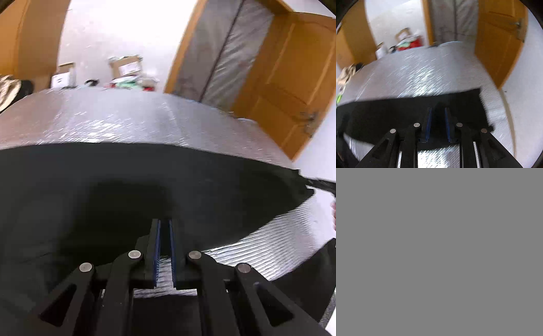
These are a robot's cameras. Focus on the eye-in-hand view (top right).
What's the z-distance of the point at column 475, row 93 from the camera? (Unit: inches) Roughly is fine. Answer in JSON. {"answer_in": 7}
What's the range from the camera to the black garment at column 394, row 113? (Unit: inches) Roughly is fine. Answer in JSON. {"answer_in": 6}
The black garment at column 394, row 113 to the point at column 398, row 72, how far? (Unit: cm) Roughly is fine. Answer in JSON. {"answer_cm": 15}
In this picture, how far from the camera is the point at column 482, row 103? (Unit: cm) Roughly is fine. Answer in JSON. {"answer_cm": 16}
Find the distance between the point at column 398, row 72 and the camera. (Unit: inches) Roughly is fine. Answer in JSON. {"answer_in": 10}
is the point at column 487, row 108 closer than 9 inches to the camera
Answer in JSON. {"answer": true}
